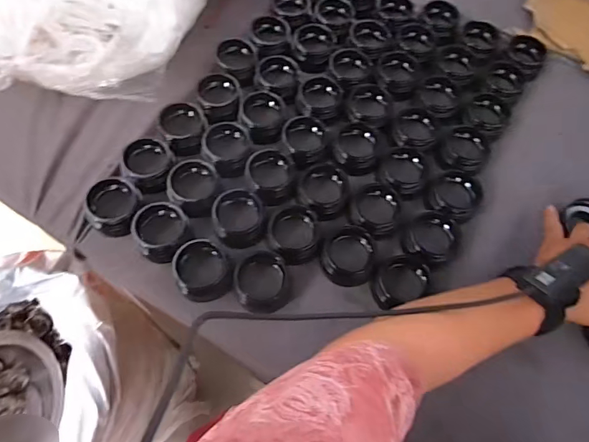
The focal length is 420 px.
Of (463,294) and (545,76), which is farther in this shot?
(545,76)

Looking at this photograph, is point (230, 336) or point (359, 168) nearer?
point (230, 336)

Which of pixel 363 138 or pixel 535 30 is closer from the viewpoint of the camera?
pixel 363 138

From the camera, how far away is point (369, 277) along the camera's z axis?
19.16 inches

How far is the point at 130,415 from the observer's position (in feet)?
2.658

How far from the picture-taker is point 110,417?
0.730 meters

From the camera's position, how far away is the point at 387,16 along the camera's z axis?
689mm

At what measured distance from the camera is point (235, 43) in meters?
0.605

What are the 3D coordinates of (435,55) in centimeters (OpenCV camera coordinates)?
(21.6, -25.3, 65.6)

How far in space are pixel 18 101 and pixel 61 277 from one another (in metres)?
0.301

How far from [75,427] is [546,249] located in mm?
757

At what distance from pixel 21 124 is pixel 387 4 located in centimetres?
57.4

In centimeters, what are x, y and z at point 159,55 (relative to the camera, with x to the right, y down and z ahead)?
(-17.4, -21.2, 55.2)

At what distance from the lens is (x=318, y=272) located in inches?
19.65

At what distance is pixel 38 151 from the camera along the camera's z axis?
1.809 ft

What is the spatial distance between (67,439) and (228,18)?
75.0 cm

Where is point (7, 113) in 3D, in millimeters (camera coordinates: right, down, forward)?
(-392, -146, 585)

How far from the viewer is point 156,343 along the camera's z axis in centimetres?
96.3

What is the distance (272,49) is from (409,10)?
23.8 centimetres

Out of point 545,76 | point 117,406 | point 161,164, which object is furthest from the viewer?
point 117,406

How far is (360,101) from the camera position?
606 millimetres

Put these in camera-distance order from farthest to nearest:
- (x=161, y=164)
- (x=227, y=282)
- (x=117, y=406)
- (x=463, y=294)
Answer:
(x=117, y=406), (x=161, y=164), (x=227, y=282), (x=463, y=294)

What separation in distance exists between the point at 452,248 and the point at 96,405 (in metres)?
0.623
